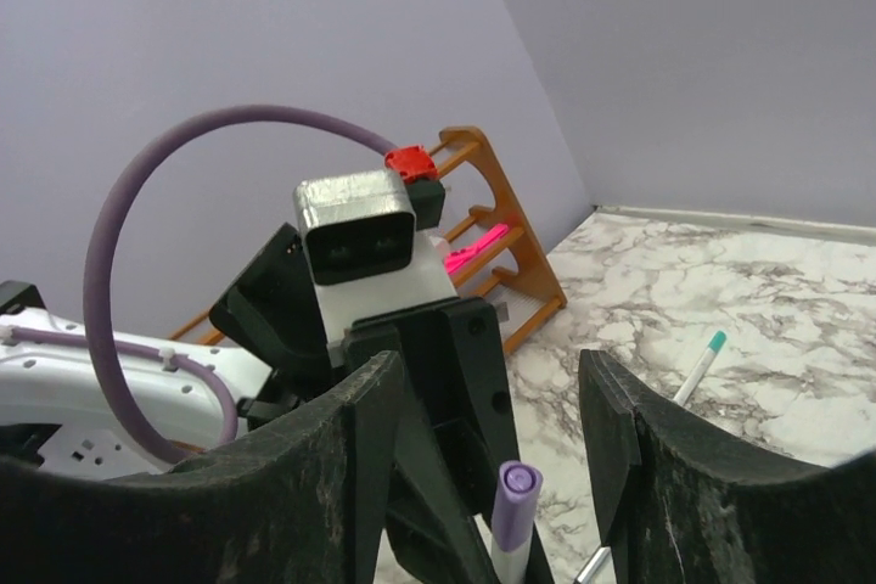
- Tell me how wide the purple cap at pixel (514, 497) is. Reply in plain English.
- The span of the purple cap at pixel (514, 497) from edge to edge is 1.1 cm.
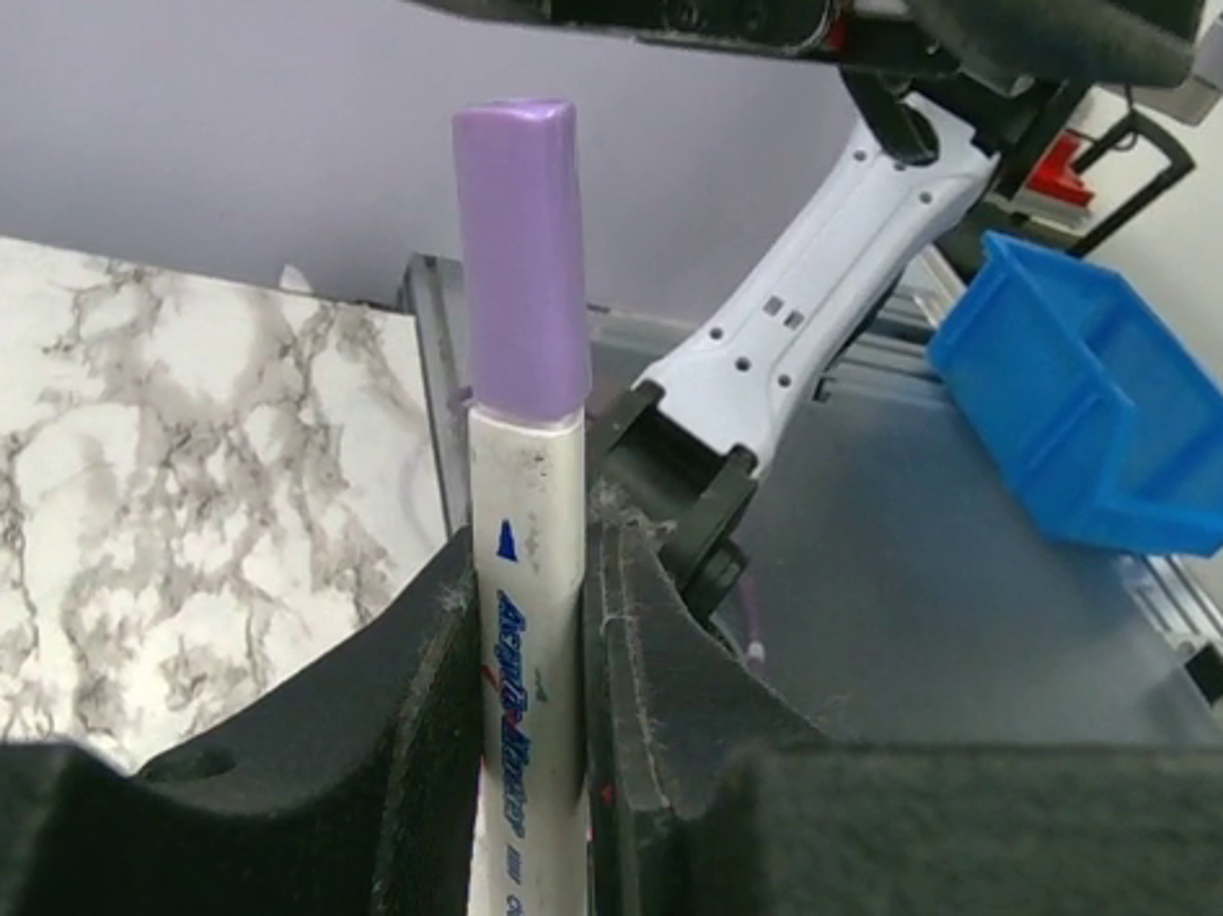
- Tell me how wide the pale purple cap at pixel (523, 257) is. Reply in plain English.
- The span of the pale purple cap at pixel (523, 257) from edge to edge is 1.2 cm.
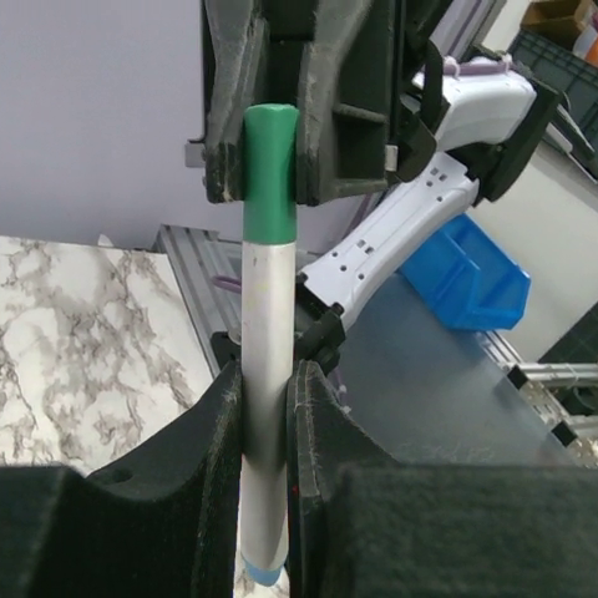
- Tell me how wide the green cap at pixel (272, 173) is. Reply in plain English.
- The span of the green cap at pixel (272, 173) from edge to edge is 1.1 cm.
